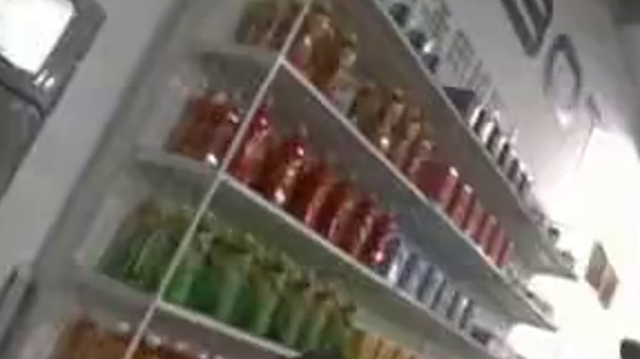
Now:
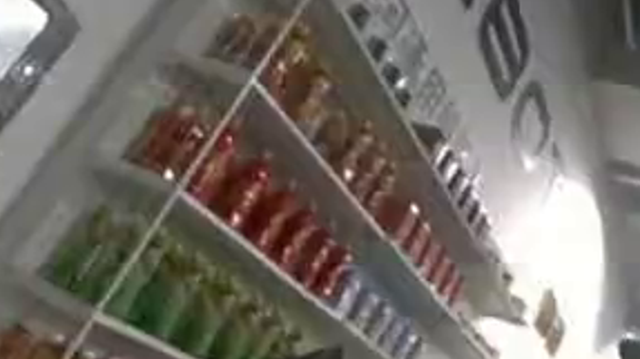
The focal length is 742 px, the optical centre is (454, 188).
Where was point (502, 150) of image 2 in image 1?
[536, 106]
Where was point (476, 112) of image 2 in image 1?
[505, 70]
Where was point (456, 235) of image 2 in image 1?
[498, 195]
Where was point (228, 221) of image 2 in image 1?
[272, 200]
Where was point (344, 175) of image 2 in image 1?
[381, 144]
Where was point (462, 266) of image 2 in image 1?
[507, 225]
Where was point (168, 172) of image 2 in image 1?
[209, 157]
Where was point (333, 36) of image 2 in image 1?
[355, 7]
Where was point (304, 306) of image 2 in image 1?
[355, 277]
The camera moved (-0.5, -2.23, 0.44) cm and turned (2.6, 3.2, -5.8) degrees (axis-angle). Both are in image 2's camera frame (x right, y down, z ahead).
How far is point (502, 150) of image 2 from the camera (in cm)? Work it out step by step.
In image 1: (536, 106)
Lens distortion: small
With the camera's turn undone = (536, 106) rotated by (-2.6, -3.2, 5.8) degrees = (500, 147)
Parallax in y = 147 − 150 = -3 px, too small to triangulate
Depth by eye ≈ 422.1 cm
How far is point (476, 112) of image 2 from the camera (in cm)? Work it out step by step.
In image 1: (505, 70)
Lens distortion: small
With the camera's turn undone = (505, 70) rotated by (-2.6, -3.2, 5.8) degrees = (473, 108)
Parallax in y = 108 − 112 = -4 px, too small to triangulate
Depth by eye ≈ 377.8 cm
